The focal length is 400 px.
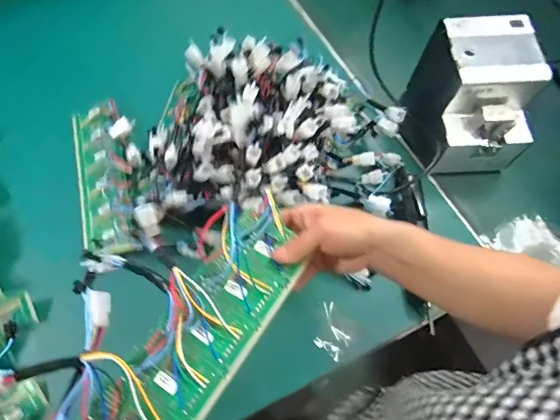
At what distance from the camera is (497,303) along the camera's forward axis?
0.368 meters

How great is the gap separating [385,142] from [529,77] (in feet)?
0.647

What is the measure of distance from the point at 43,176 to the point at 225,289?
61.6cm

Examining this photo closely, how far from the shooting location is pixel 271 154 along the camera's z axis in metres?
0.572

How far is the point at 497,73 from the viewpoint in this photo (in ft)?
1.964

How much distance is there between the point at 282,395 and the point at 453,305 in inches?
12.45

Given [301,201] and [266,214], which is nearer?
[266,214]

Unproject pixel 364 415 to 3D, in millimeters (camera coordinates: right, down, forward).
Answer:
(97, 244, 461)

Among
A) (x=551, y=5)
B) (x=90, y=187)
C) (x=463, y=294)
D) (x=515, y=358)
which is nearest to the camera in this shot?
(x=515, y=358)

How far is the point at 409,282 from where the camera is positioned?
1.266 ft

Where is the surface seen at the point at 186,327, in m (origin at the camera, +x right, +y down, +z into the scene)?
(-0.082, 0.101, 0.327)

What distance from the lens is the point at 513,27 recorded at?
0.639 meters

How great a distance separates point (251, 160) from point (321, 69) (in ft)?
0.624

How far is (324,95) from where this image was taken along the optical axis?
58.2 cm

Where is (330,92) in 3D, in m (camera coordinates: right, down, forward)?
(0.065, -0.157, 0.581)

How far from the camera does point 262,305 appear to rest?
0.352m

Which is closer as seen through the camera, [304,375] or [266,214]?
[266,214]

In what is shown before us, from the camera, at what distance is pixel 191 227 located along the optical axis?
589 mm

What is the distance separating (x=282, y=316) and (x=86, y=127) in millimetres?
463

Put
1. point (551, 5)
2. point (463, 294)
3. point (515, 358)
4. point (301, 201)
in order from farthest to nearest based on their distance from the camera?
1. point (551, 5)
2. point (301, 201)
3. point (463, 294)
4. point (515, 358)

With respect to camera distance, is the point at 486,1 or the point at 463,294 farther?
the point at 486,1

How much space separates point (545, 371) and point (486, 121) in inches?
16.63

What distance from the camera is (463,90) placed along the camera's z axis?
60.4 cm
